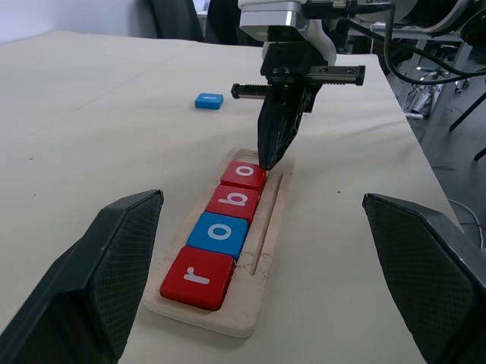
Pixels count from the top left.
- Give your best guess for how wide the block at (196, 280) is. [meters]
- 0.031 meters
